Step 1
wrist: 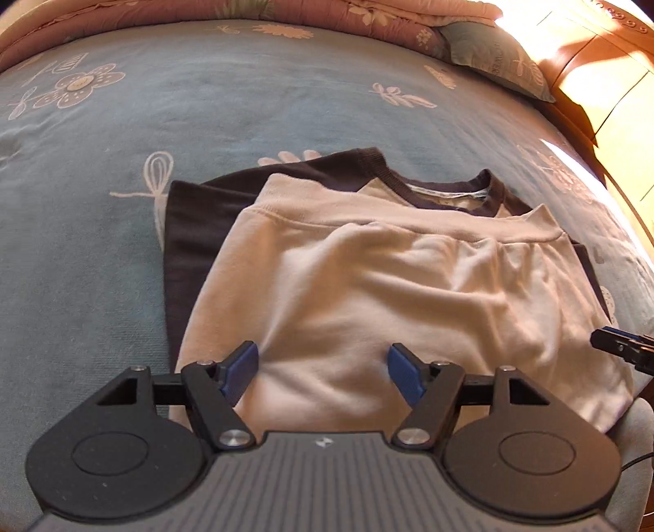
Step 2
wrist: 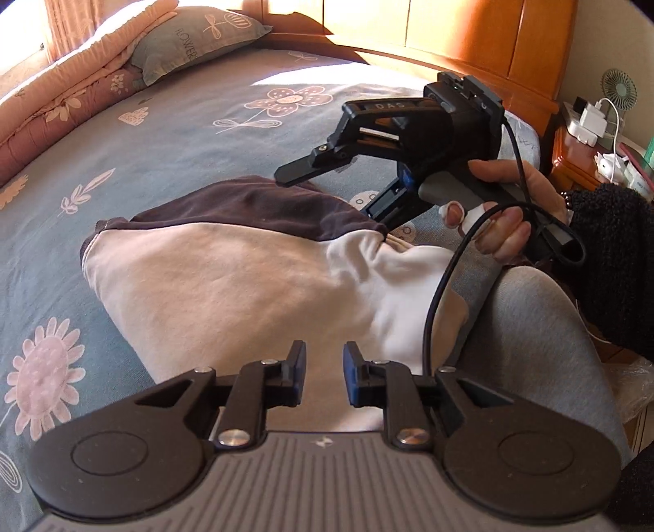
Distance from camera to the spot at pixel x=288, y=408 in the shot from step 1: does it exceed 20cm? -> no
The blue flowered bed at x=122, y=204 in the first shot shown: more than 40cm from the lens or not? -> no
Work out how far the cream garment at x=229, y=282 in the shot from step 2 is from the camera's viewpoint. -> 21.4cm from the camera.
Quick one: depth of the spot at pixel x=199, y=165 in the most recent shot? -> 37.9cm.
